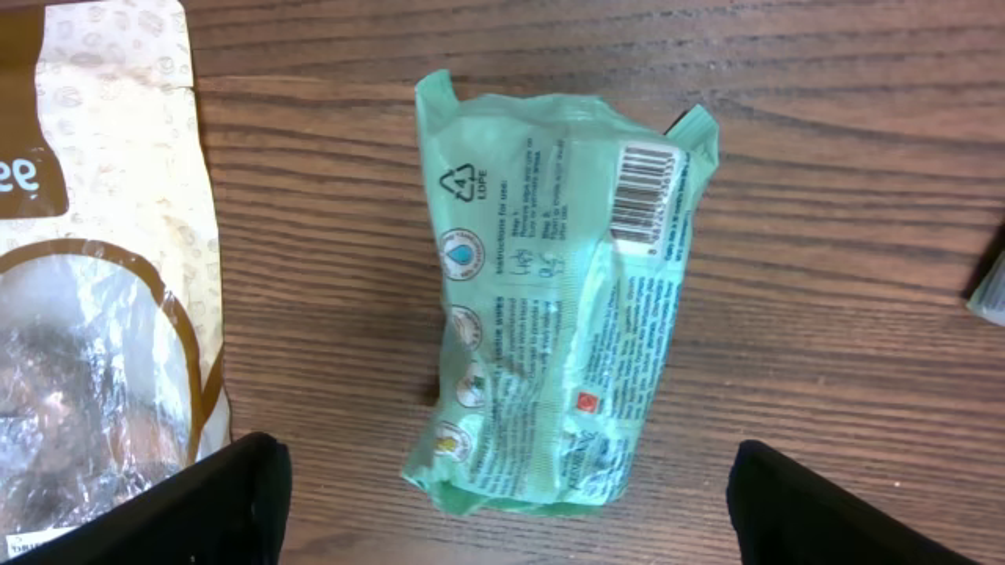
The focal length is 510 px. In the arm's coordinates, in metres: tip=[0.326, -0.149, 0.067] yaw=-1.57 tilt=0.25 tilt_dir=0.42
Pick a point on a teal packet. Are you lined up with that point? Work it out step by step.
Teal packet: at (562, 189)
Going straight down, the gripper lands at: (523, 335)
Offset right in the picture ≈ 0.010 m
Offset up in the picture ≈ 0.050 m
Picture right, in the arm's axes = (cos(yaw), sin(yaw)) = (cos(-1.57), sin(-1.57)) = (0.001, -1.000)
Picture up, in the arm's axes = (-sin(yaw), cos(yaw)) = (1.000, 0.001)
Move = offset right × picture right + offset up × picture up = 0.010 × (0.001, -1.000) + 0.050 × (1.000, 0.001) = (0.050, -0.010) m
Goal = tip + move = (0.326, -0.149) + (0.050, -0.010) = (0.376, -0.159) m
Distance to move = √(0.050² + (-0.010)²) = 0.051 m
Lined up (within 0.02 m)? 0.051 ≥ 0.02, so no
